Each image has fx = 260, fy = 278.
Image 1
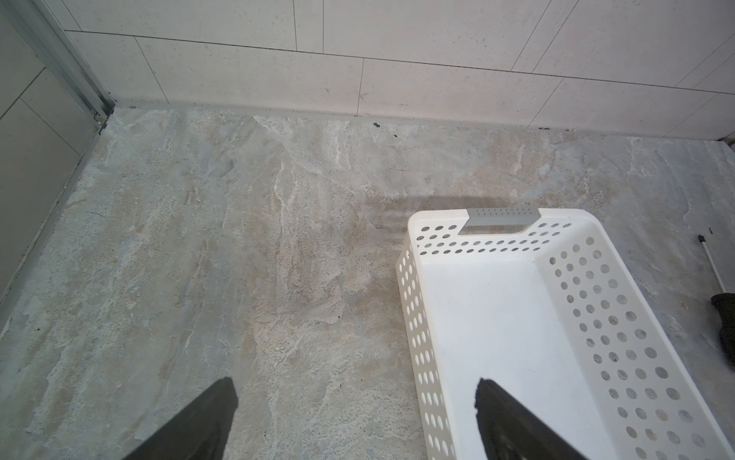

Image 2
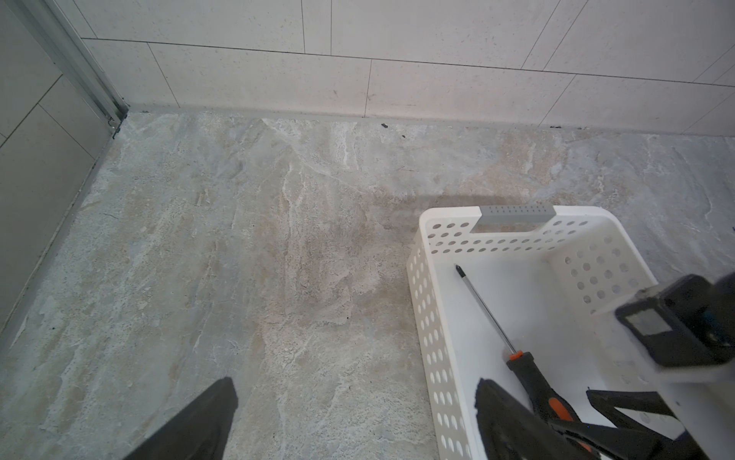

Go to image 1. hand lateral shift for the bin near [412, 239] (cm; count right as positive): 4.6
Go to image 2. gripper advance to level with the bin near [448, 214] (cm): 15.1
